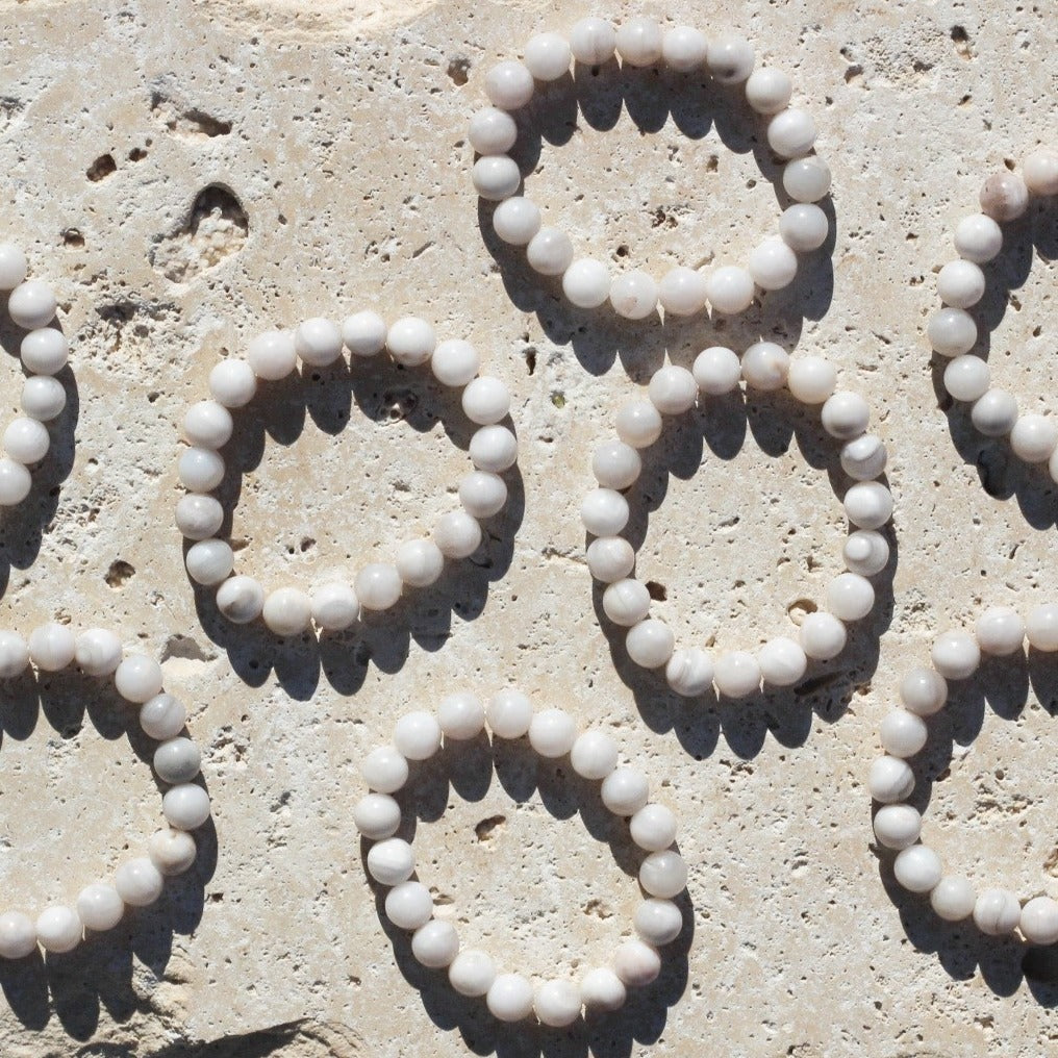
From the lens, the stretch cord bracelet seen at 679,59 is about 0.428 metres away.
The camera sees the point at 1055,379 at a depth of 0.436 metres.
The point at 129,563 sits 0.431 metres from the camera.
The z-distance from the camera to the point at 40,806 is 0.429 metres.
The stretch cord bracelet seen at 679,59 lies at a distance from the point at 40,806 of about 0.185 metres.
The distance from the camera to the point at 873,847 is 0.431 metres.
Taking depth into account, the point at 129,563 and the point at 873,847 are 0.151 metres apart.
